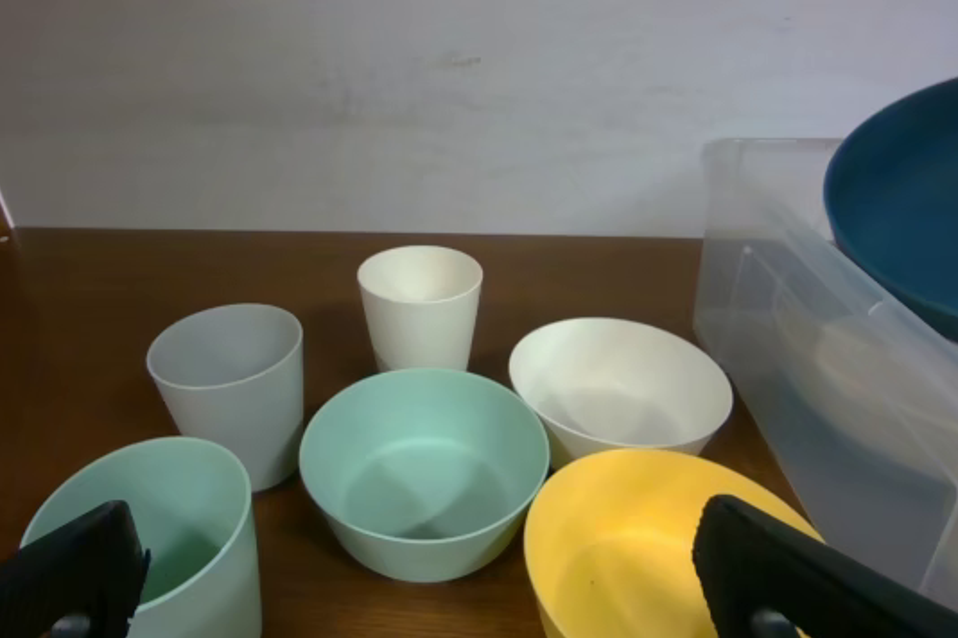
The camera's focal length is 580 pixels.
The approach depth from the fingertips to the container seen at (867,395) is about 122 millimeters.
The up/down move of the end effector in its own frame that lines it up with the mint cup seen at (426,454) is 141 millimeters down.
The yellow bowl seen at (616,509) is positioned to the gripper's right.
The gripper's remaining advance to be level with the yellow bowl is 140 millimeters.
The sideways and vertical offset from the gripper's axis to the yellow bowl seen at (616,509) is 92 millimeters right and 131 millimeters down.
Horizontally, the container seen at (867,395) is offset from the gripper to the right.
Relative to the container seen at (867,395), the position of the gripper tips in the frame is lower.
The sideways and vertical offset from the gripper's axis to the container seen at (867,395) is 175 millimeters right and 53 millimeters down.
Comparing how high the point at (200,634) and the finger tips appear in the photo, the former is lower.
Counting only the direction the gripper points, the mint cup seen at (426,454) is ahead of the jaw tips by 196 millimeters.
